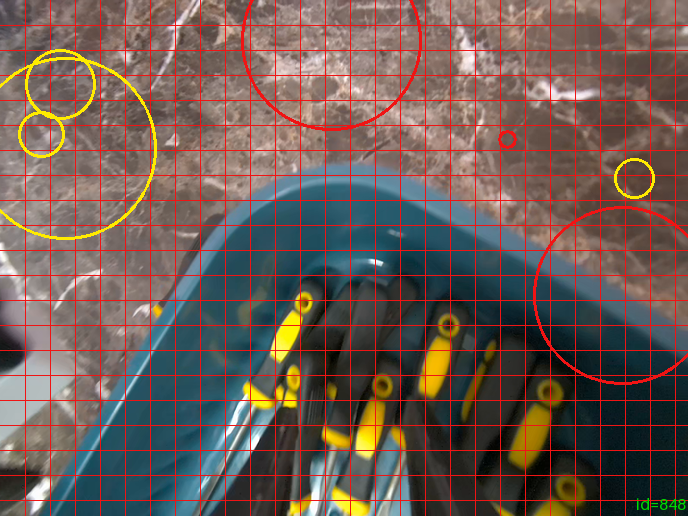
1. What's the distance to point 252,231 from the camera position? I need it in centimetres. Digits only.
9.6
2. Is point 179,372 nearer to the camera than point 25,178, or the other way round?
point 179,372
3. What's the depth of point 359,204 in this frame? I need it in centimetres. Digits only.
9.7
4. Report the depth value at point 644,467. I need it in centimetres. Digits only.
9.2
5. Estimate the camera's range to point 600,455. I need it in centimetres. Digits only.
10.6
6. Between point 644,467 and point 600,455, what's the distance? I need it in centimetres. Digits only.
1.5
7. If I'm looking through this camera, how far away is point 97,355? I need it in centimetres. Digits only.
17.6
